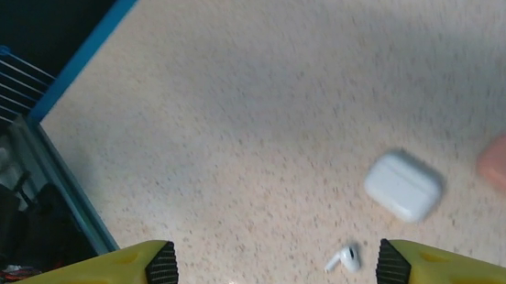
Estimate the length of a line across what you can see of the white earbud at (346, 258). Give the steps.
Actual size ≈ 2.5 cm
Endpoints: (331, 258), (359, 259)
Size in the image = √((359 - 331)² + (259 - 258)²) = 28 px
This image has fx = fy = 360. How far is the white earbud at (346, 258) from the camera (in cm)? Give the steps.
Distance = focal length × actual size / size in the image = 360 × 2.5 / 28 = 32.1 cm
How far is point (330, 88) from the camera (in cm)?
39.1
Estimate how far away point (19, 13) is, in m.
0.598
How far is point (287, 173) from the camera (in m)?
0.372
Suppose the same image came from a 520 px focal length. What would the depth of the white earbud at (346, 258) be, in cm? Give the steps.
Distance = focal length × actual size / size in the image = 520 × 2.5 / 28 = 46.4 cm
